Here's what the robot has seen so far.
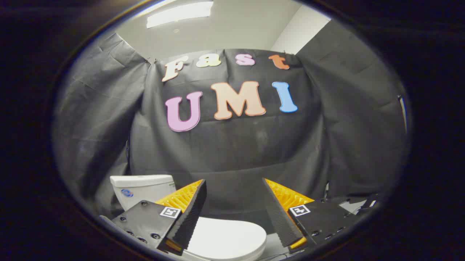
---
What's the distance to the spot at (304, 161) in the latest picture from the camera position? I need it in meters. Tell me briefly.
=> Roughly 0.733 metres from the viewpoint.
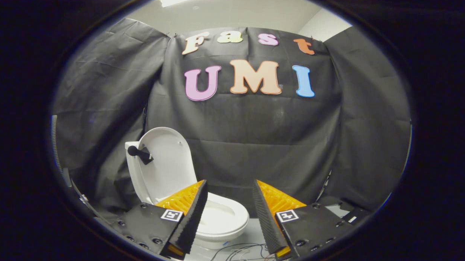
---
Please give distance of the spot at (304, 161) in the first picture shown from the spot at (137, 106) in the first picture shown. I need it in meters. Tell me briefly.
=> Roughly 1.415 metres.
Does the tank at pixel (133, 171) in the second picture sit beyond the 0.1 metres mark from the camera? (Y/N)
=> Y
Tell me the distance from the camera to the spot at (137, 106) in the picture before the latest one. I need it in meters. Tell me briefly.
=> About 0.713 metres.
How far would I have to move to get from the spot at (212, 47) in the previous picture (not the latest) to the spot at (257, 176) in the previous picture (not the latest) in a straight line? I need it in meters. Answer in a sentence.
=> It comes to 1.538 metres.
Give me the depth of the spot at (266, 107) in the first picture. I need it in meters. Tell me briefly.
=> 0.784 metres or so.
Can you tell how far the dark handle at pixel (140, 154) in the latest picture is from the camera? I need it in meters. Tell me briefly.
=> Depth: 0.366 metres.
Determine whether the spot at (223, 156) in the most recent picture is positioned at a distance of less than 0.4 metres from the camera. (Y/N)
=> N
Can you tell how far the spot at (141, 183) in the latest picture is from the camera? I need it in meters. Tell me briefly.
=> Roughly 0.359 metres.
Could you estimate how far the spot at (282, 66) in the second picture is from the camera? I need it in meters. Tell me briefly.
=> About 0.717 metres.
